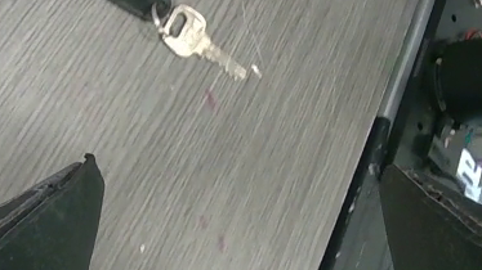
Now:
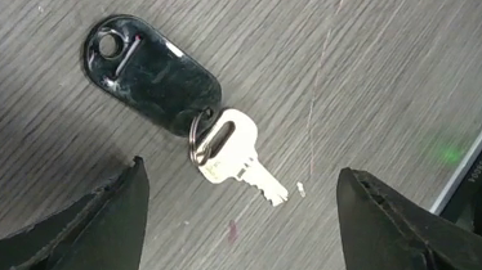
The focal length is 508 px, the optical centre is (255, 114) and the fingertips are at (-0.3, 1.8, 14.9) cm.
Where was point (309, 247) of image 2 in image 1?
[281, 120]
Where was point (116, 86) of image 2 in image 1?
out of view
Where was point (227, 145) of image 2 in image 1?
[185, 30]
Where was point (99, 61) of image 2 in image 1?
out of view
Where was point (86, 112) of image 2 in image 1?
[84, 4]
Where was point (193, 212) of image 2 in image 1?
[175, 80]
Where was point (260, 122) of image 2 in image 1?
[207, 16]
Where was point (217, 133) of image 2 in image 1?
[175, 20]
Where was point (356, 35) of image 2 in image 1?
out of view
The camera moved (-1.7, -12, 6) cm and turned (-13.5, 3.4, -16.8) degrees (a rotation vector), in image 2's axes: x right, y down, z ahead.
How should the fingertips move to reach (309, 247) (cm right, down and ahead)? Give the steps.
Match in image 1: (281, 120)
Lens distortion: small
With the camera's turn undone = (281, 120) rotated by (13.5, -3.4, 16.8) degrees = (266, 3)
Parallax in y = 3 - 247 = -244 px
Pixels from centre = 3 - 114 = -111 px
Depth = (focal length × move down - pixels from centre × move ahead) / parallax = (508 × (-12) - (-111) × 6) / (-244) = (-6096 - (-666)) / (-244) = -5430 / (-244) = 22.3 cm
Right of the camera = (x - centre x) × depth / focal length = (309 - 255) × 22.3 / 508 = 2.4 cm
Down from the camera = (y - centre y) × depth / focal length = (247 - 114) × 22.3 / 508 = 5.8 cm
Offset = (right, down, depth) - fingertips = (2.4, 5.8, 22.3) - (-0.3, 1.8, 14.9) = (2.7, 4.0, 7.4) cm
If I closed now, would that point be between the fingertips? no
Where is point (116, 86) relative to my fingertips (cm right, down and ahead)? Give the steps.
Match in image 1: out of view, so can't triangulate
Depth by eye ≈ 14.1 cm
Right of the camera = (x - centre x) × depth / focal length = (116 - 255) × 14.1 / 508 = -3.9 cm
Down from the camera = (y - centre y) × depth / focal length = (86 - 114) × 14.1 / 508 = -0.8 cm
Offset = (right, down, depth) - fingertips = (-3.9, -0.8, 14.1) - (-0.3, 1.8, 14.9) = (-3.6, -2.6, -0.8) cm
If I closed now, would that point be between the fingertips? no
